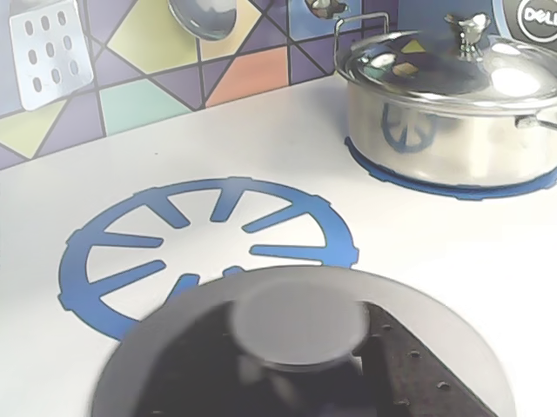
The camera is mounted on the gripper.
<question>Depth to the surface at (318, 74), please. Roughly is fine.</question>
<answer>The surface at (318, 74) sits about 352 mm away.</answer>
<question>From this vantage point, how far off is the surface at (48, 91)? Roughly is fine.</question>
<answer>243 mm, roughly.</answer>
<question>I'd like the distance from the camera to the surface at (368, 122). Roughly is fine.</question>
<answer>228 mm.</answer>
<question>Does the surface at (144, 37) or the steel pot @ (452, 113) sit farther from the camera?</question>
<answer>I think the surface at (144, 37).</answer>
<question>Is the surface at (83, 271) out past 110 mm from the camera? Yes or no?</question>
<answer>Yes</answer>
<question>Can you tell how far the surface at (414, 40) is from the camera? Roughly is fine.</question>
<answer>The camera is 245 mm from the surface at (414, 40).</answer>
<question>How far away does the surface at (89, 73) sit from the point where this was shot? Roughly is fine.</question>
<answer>254 mm, roughly.</answer>
